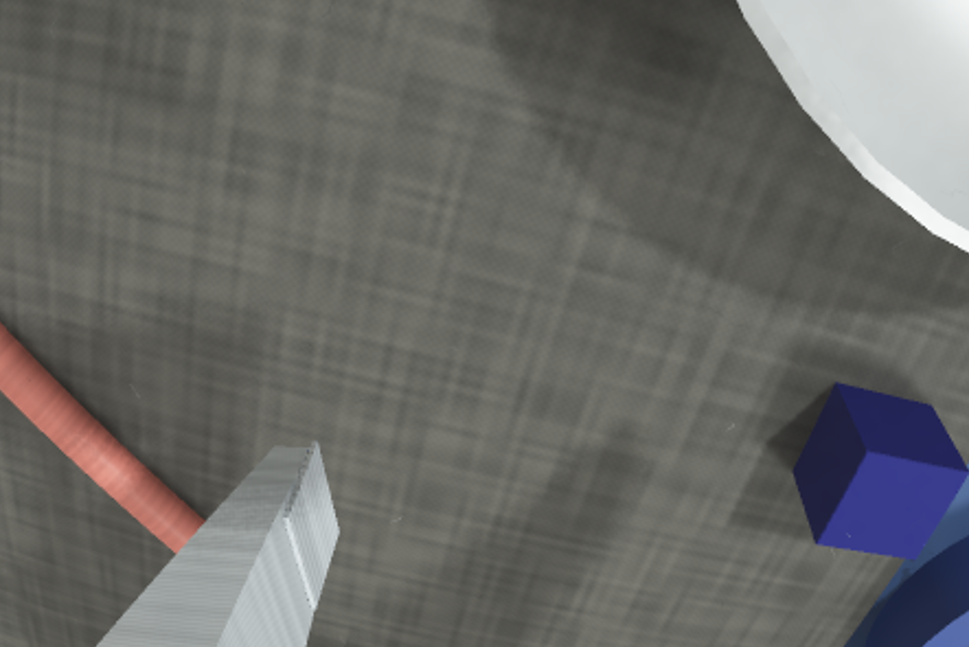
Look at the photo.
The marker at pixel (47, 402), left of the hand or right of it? Left, as far as I can tell.
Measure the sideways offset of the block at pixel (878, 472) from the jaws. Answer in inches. From here, 2.0 inches right.
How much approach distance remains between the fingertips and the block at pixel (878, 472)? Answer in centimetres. It's 5.2 centimetres.
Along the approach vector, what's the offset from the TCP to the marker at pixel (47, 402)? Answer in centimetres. 6.5 centimetres in the pointing direction.
